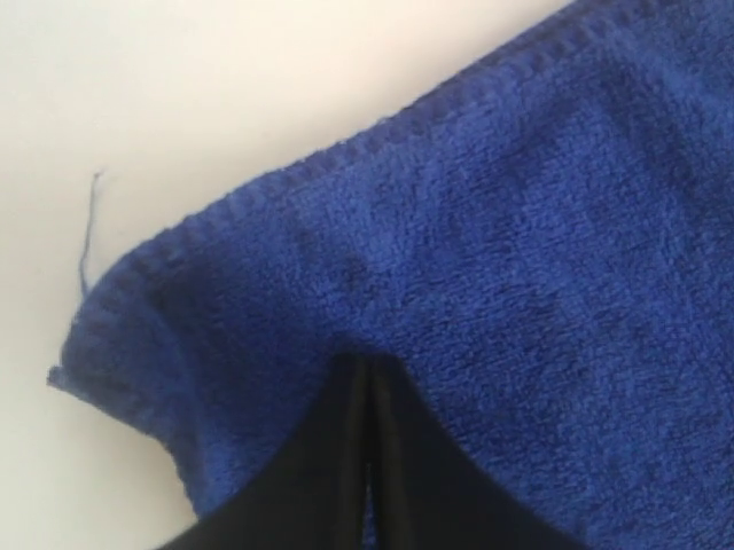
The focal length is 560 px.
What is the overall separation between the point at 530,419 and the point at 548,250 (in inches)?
1.40

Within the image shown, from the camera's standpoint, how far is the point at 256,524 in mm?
62

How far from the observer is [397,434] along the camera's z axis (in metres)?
0.085

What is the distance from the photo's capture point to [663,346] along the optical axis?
119 millimetres

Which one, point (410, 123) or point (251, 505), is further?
point (410, 123)

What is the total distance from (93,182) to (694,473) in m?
0.143

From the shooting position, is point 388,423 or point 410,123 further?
point 410,123

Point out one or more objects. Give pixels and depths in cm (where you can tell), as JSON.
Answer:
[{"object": "loose blue thread", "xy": [88, 230]}, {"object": "towel", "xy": [552, 228], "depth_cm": 11.8}]

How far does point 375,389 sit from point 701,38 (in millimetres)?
98

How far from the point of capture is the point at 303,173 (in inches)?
4.58

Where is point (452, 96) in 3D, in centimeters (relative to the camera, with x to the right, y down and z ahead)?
(1.8, -3.2, 11.7)

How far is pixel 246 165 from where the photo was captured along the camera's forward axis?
124 mm

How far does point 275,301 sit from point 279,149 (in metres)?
0.033

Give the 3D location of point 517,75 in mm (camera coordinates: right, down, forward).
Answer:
(31, -37, 117)

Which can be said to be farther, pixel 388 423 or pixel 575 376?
pixel 575 376

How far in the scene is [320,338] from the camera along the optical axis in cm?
11.6

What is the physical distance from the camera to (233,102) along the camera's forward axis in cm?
12.2

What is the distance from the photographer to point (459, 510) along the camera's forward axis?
6.7 cm
